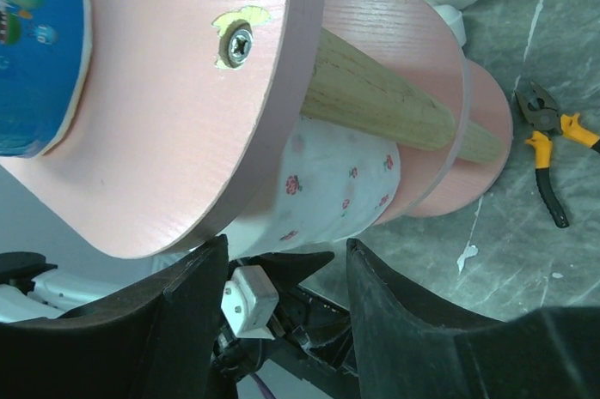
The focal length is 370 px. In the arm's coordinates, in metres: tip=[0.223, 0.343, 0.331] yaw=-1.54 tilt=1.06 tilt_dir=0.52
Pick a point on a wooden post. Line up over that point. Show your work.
Wooden post: pixel (361, 98)
Where the gripper would land: (488, 217)
Offset right in the picture ≈ 0.025 m, after correcting for the viewing angle (in raw pixels, the point is left of the landing spot)
Offset up in the picture ≈ 0.058 m
Picture right, in the arm's axes = (cos(yaw), sin(yaw)) = (cos(-1.54), sin(-1.54)) = (0.031, -1.000)
Picture up, in the arm's axes = (-sin(yaw), cos(yaw)) = (1.000, 0.031)
Move = offset right * picture right + offset up * picture up = 0.025 * (0.031, -1.000) + 0.058 * (1.000, 0.031) = (0.059, -0.023) m
New position = tip + move = (0.223, 0.343) + (0.059, -0.023) = (0.282, 0.320) m
Distance to move = sqrt(0.059^2 + (-0.023)^2) = 0.063 m
Already lined up (within 0.02 m)? 0.063 >= 0.02, so no
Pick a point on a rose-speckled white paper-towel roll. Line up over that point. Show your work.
Rose-speckled white paper-towel roll: pixel (323, 198)
Where the gripper would land: (488, 217)
Offset right in the picture ≈ -0.011 m
Offset up in the picture ≈ 0.018 m
Picture right, in the arm's axes = (cos(yaw), sin(yaw)) = (cos(-1.54), sin(-1.54)) = (0.031, -1.000)
Picture up, in the arm's axes = (-sin(yaw), cos(yaw)) = (1.000, 0.031)
Move = offset right * picture right + offset up * picture up = -0.011 * (0.031, -1.000) + 0.018 * (1.000, 0.031) = (0.018, 0.012) m
New position = tip + move = (0.223, 0.343) + (0.018, 0.012) = (0.241, 0.355) m
Distance to move = sqrt(0.018^2 + 0.012^2) = 0.022 m
Already lined up (within 0.02 m)? 0.022 >= 0.02, so no
